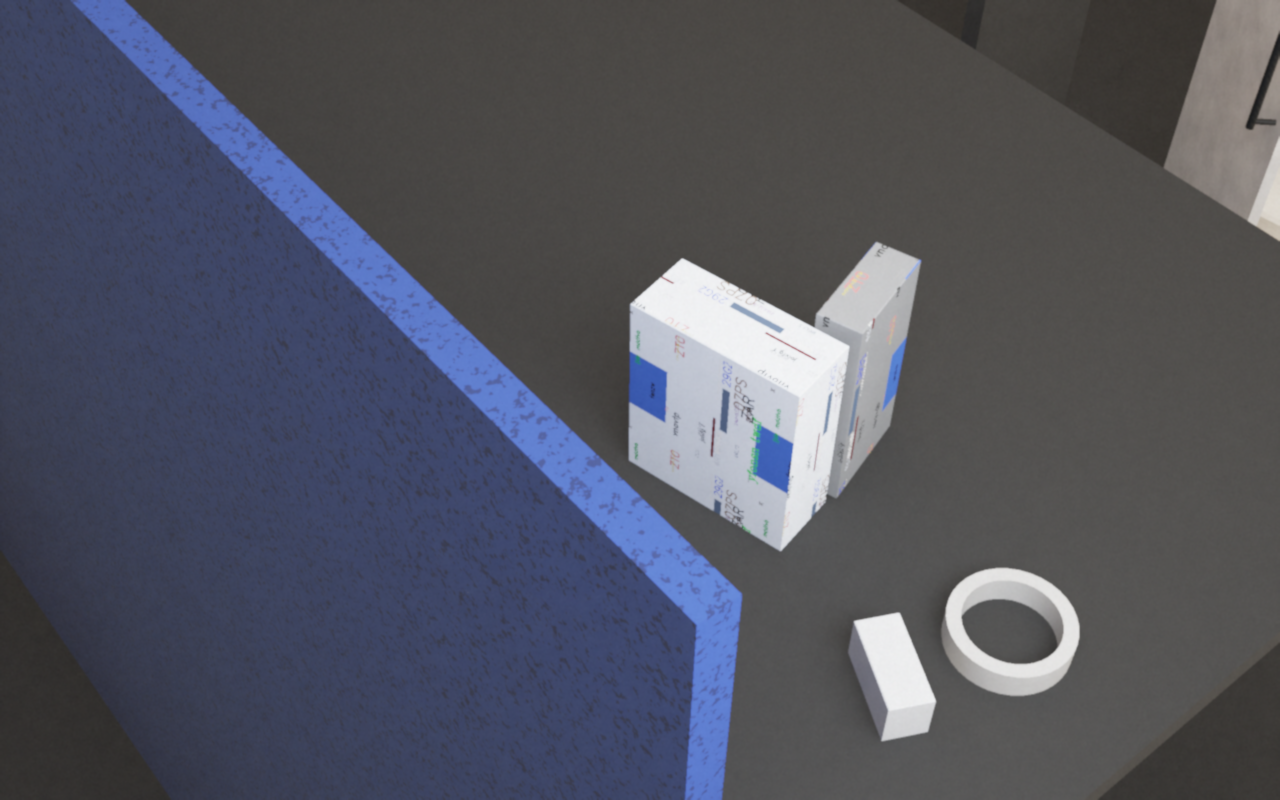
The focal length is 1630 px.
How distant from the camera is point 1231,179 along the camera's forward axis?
2262 mm

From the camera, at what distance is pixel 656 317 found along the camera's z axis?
3.942 feet

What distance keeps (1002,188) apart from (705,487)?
50.2 centimetres

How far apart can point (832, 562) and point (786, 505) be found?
7.1cm

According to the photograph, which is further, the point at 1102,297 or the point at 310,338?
the point at 1102,297

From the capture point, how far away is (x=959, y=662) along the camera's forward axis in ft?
3.94

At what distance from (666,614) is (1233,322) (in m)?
1.06

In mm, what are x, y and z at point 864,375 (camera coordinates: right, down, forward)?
(170, -19, 1233)

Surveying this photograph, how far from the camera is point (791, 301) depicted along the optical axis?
1474 mm

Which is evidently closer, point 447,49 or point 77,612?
point 447,49

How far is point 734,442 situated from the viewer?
1.23m

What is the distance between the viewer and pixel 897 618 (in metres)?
1.19

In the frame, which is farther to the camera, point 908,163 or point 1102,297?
point 908,163

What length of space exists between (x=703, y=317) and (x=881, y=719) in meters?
0.32

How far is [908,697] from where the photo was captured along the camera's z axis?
3.750ft

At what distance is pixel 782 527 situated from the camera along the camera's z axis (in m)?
1.26

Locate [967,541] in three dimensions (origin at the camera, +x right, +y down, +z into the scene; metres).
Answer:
(0.260, 0.112, 1.291)
